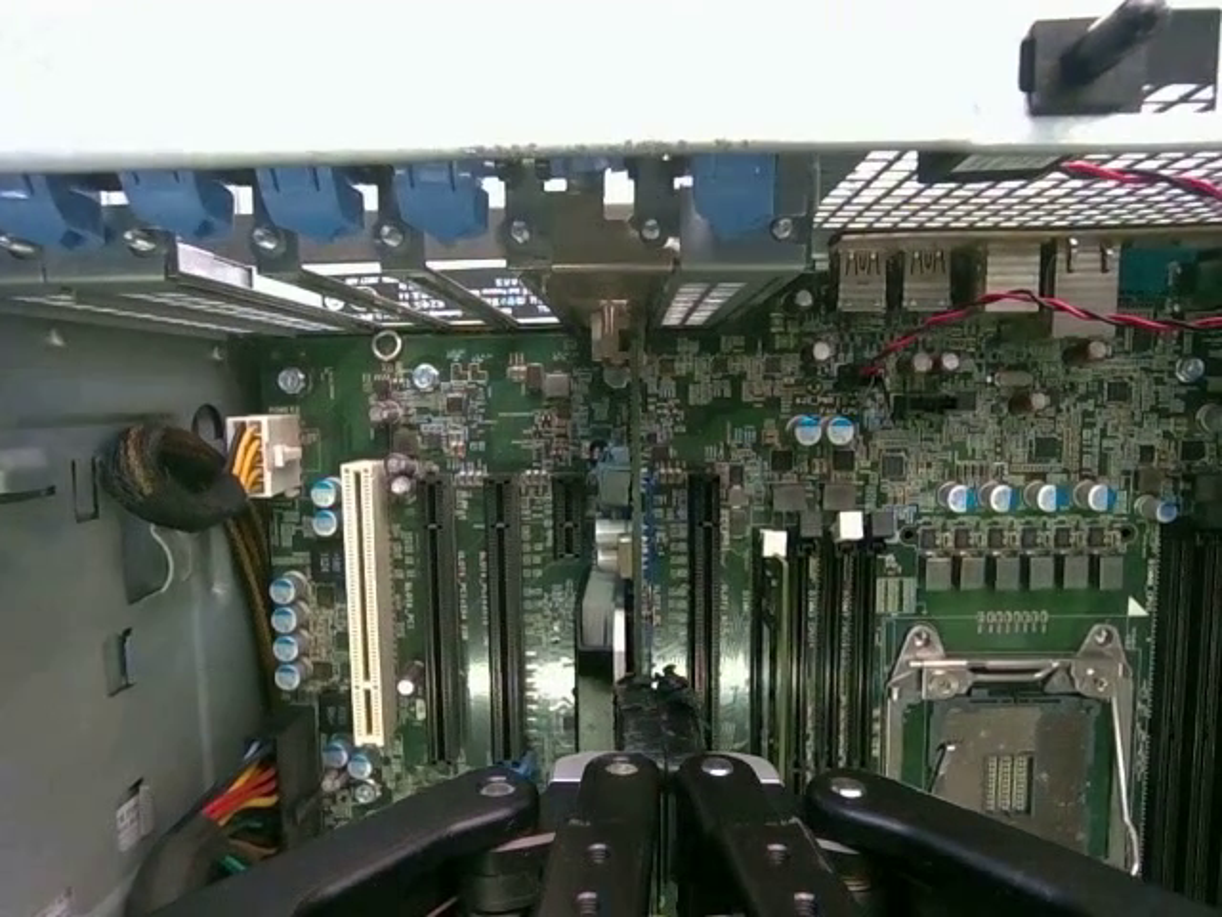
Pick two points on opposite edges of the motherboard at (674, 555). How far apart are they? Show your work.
Physical size: about 27.6 cm
Edge pixels: (271, 533), (1165, 583)
Size in pixels = sqrt((1165 - 271)^2 + (583 - 533)^2) = 895 px
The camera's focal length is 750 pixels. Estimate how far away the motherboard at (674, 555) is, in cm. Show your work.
Distance = focal length * physical size / size in pixels = 750 * 27.6 / 895 = 23.1 cm
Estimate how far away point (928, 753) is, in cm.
23.3
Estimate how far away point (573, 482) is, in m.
0.227
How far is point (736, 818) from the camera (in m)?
0.091
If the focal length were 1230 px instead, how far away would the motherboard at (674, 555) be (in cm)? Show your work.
Distance = focal length * physical size / size in pixels = 1230 * 27.6 / 895 = 37.9 cm
